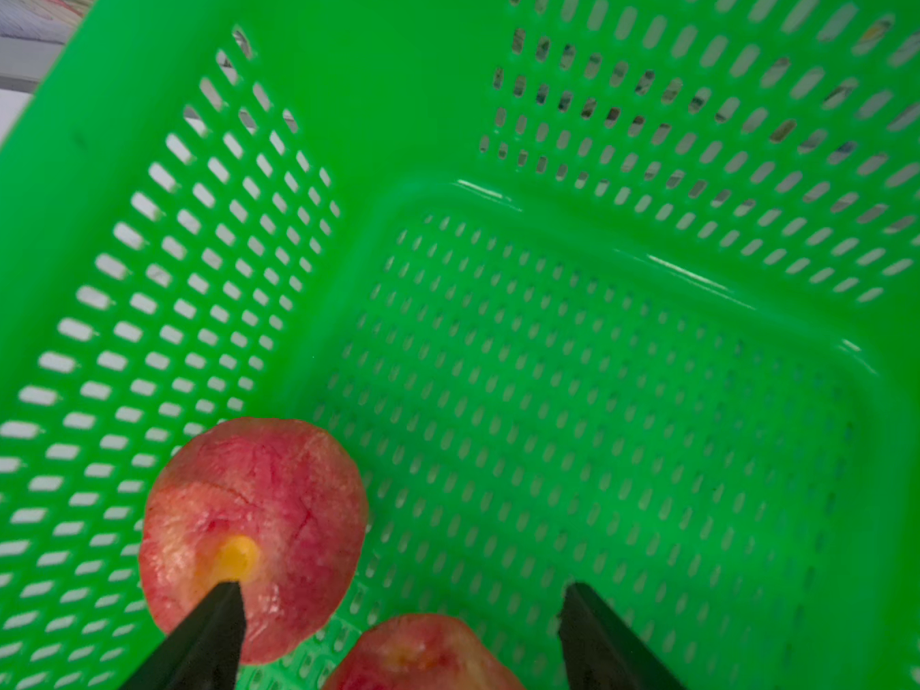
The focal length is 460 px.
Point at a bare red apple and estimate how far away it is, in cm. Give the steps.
Position in the image: (258, 512)
Opposite edges: (150, 493), (353, 573)
Apparent span = sqrt((353 - 150)^2 + (573 - 493)^2) = 218 px
True span: about 5.4 cm
Depth = focal length * true span / apparent span = 460 * 5.4 / 218 = 11.4 cm
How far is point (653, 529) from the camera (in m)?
0.148
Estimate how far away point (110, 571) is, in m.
0.128
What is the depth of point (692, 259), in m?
0.158
